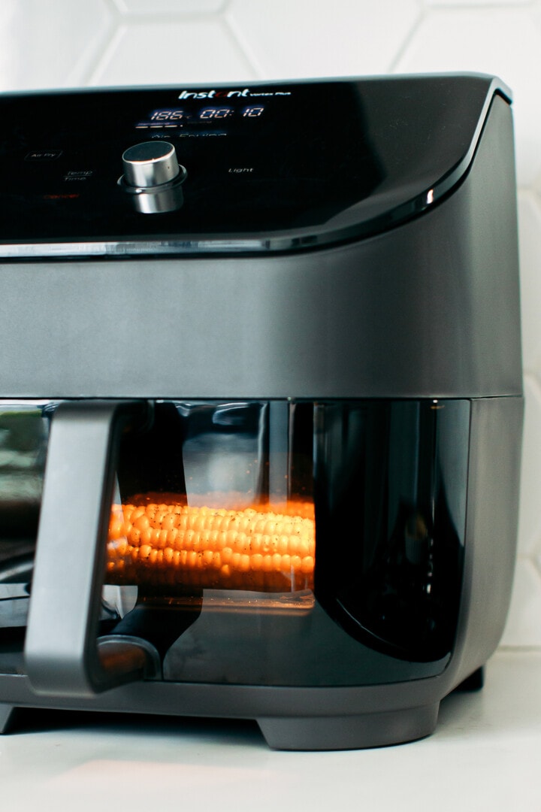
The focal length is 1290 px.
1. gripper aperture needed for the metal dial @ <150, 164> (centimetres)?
2.8cm
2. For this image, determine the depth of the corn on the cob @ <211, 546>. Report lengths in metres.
0.652m
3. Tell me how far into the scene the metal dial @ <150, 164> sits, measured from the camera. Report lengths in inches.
26.3in
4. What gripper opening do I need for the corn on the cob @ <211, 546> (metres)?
0.040m
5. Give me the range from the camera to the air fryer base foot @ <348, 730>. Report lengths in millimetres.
657mm
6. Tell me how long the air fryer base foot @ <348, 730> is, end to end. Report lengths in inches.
3.5in
